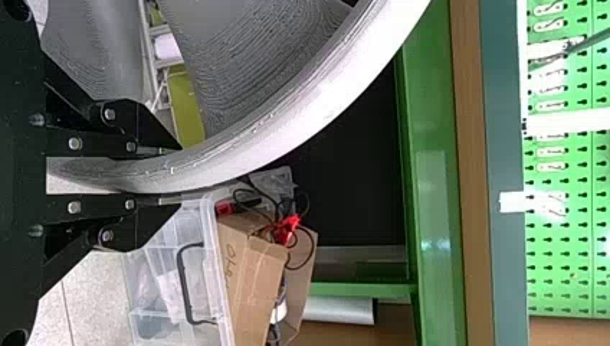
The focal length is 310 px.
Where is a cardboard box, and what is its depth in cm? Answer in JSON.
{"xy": [255, 258], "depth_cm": 72.1}
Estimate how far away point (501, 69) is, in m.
0.276
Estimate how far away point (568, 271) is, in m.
1.047
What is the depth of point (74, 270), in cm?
69.8
